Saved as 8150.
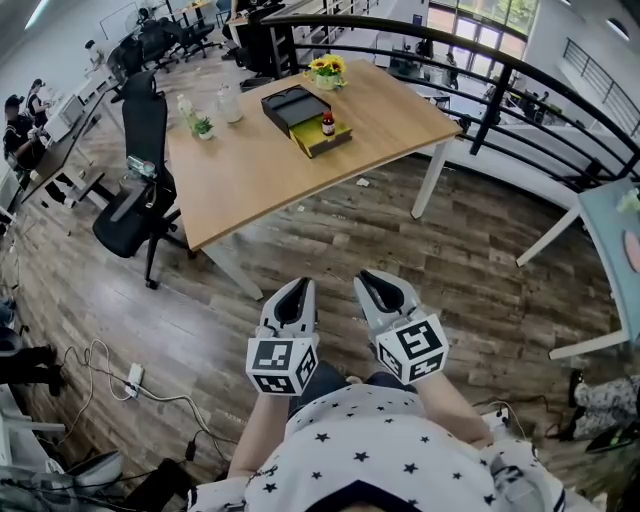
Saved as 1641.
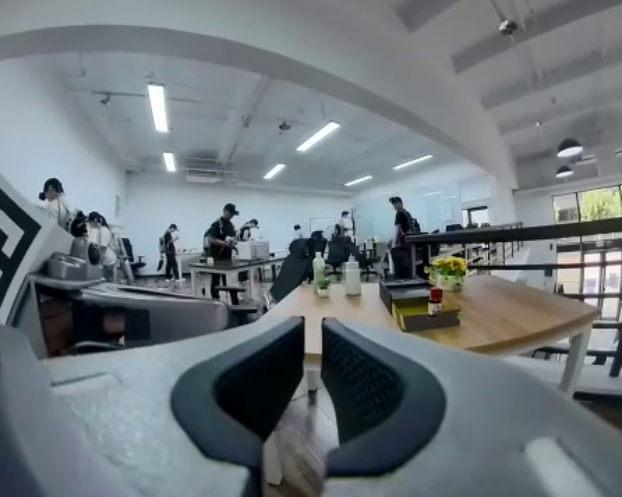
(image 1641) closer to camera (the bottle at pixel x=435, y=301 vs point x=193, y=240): the bottle at pixel x=435, y=301
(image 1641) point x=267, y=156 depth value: 5.53 metres
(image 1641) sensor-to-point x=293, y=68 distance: 1.07 metres
